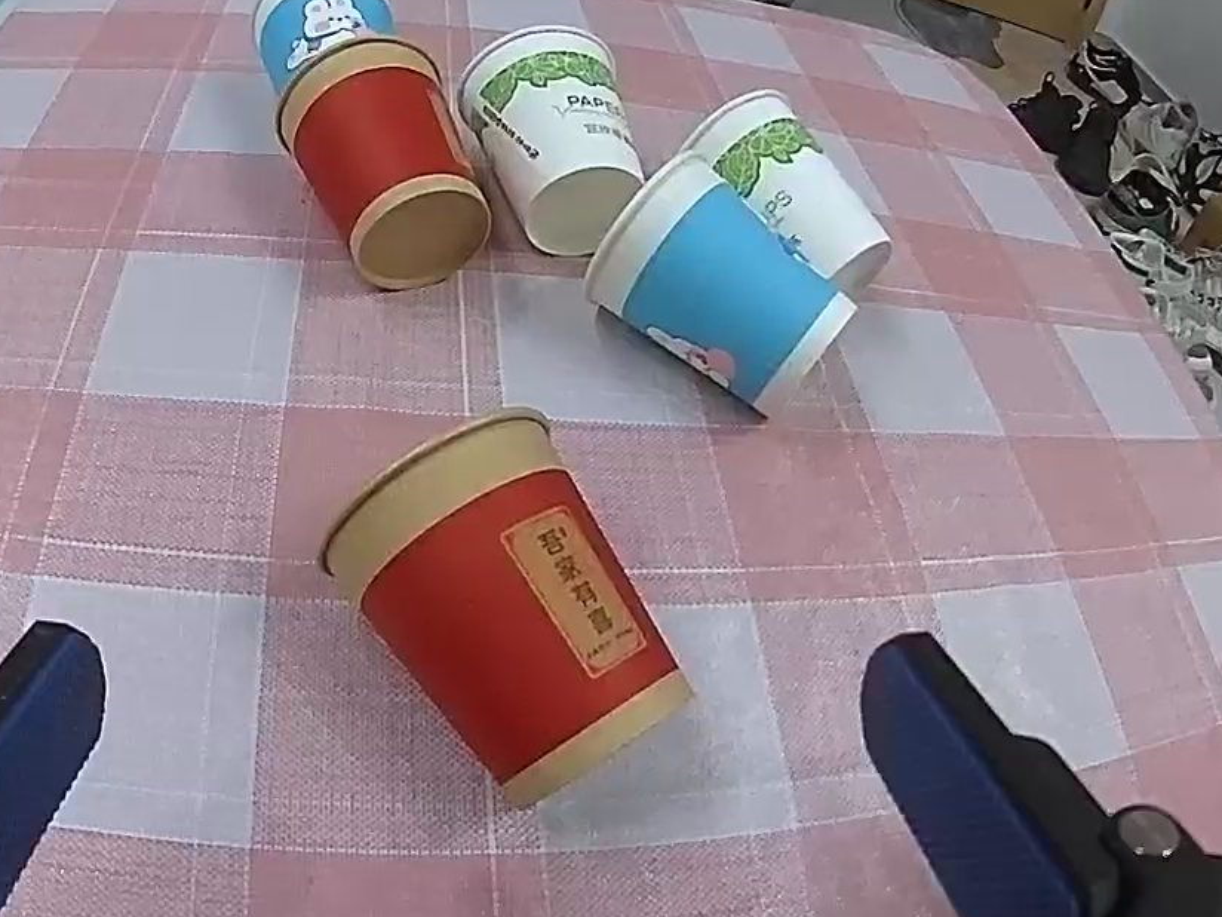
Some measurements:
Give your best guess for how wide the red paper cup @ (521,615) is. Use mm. Around 60mm, I'd say.
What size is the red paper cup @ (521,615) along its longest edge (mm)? About 85mm.
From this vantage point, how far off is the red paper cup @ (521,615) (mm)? Roughly 204mm from the viewpoint.
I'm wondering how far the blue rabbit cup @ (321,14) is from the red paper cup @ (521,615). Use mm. 296mm
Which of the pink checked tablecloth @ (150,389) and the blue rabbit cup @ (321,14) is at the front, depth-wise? Closer: the pink checked tablecloth
